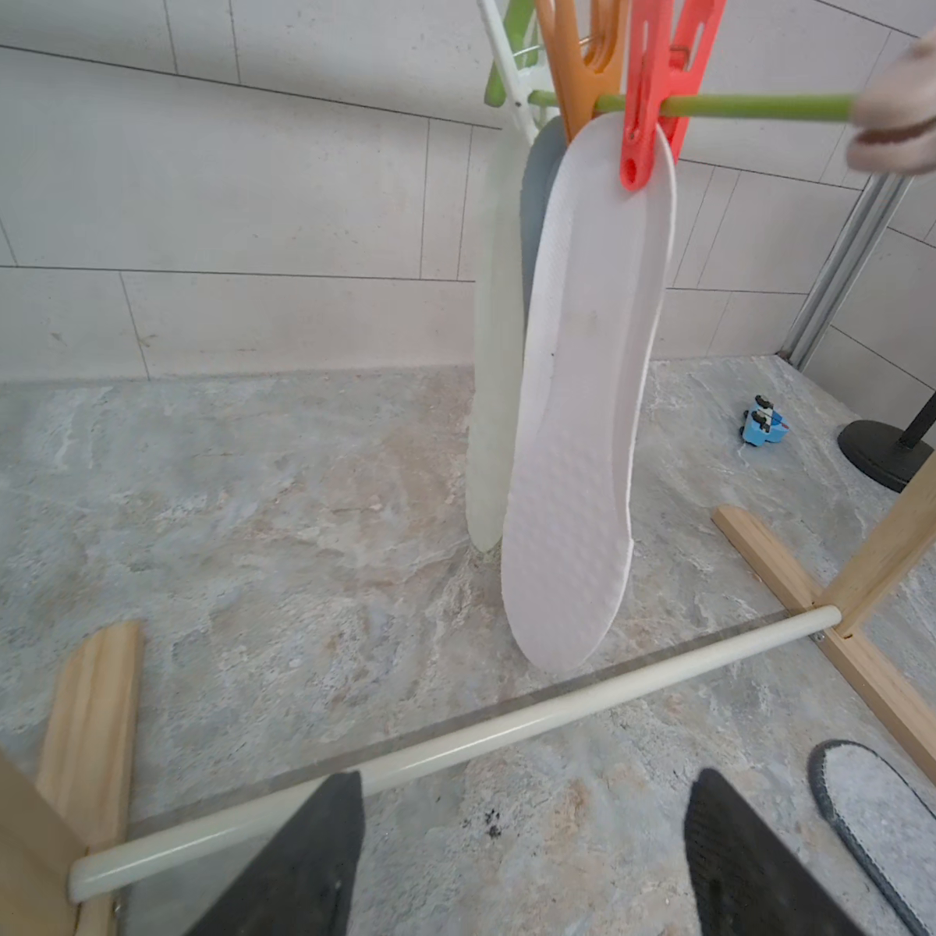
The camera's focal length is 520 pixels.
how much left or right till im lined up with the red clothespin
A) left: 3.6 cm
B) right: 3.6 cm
B

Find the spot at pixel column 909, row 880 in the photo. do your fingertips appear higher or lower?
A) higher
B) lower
A

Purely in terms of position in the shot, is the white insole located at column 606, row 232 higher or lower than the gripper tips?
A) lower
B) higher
B

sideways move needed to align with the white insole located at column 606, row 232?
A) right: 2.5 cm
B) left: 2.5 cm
A

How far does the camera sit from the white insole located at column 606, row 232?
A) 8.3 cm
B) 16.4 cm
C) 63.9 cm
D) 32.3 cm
B

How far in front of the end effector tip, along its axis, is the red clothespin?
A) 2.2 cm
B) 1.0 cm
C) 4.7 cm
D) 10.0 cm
D

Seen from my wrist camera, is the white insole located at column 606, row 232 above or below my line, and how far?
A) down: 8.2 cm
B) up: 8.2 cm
B

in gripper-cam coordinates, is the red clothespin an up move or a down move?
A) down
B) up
B

